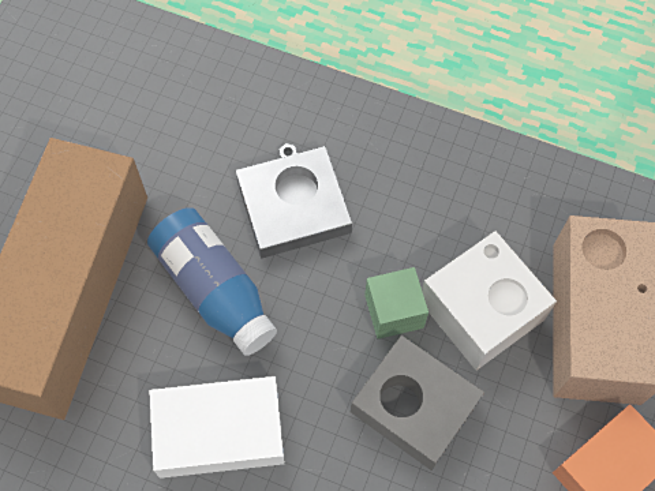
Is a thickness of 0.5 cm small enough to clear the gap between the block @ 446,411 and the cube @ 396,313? yes
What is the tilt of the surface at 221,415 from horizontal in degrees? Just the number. 0
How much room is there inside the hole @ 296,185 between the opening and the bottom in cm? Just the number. 1.5
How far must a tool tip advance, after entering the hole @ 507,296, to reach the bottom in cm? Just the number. 0.6
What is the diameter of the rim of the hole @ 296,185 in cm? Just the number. 3.4
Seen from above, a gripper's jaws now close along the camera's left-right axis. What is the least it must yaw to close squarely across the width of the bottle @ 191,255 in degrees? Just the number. 39
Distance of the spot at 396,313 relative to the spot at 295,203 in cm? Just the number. 13.0
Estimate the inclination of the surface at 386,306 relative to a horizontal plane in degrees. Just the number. 0
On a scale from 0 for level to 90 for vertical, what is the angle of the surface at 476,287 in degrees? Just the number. 0
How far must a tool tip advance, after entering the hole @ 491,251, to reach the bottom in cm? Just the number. 0.6
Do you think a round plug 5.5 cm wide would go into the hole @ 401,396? no
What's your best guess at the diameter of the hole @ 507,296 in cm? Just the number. 2.9
